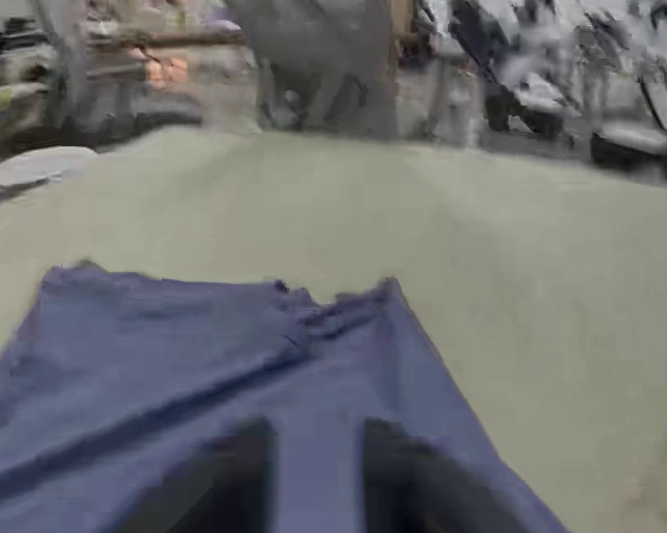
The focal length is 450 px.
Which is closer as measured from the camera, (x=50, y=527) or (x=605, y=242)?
(x=50, y=527)

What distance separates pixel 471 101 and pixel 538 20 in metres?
1.159

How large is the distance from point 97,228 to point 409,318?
1.478 ft

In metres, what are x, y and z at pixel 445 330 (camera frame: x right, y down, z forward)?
(0.108, 0.063, 0.425)

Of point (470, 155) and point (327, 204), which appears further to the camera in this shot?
point (470, 155)

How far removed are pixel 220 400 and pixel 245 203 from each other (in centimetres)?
39.8

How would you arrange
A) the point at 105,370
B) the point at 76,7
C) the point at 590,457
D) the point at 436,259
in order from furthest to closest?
1. the point at 76,7
2. the point at 436,259
3. the point at 105,370
4. the point at 590,457

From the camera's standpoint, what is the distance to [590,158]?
9.209 ft

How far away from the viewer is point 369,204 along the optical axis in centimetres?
69.1

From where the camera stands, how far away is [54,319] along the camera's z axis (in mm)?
382

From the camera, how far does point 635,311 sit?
454 mm

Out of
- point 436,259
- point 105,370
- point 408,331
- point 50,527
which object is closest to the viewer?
point 50,527

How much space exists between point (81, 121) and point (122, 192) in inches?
37.99

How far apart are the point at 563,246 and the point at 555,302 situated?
0.163 metres

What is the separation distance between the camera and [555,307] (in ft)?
1.516

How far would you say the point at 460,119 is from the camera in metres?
3.749

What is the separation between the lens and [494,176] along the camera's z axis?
2.849 feet

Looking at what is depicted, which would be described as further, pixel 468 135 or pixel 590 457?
pixel 468 135

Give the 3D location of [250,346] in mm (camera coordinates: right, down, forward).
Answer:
(-70, 68, 373)

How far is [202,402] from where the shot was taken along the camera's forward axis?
323 mm

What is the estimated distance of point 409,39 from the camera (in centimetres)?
176.4

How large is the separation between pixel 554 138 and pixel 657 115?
1.002m

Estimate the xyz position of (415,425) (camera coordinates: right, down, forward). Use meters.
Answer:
(0.061, 0.117, 0.316)
